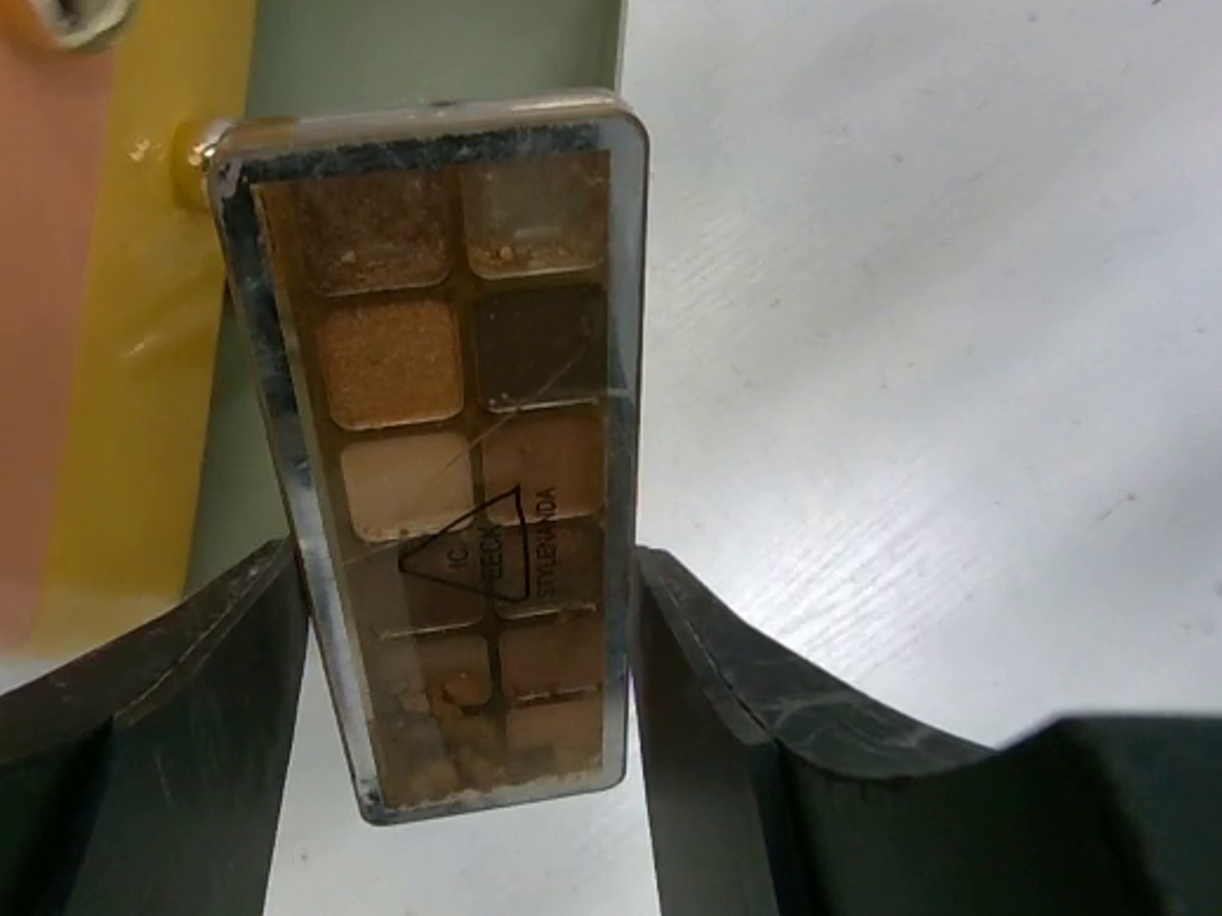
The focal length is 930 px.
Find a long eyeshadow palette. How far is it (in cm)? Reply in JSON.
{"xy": [434, 264], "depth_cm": 11.2}
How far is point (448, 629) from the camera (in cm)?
14.7
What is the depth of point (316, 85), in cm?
30.5
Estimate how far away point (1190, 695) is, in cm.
33.6
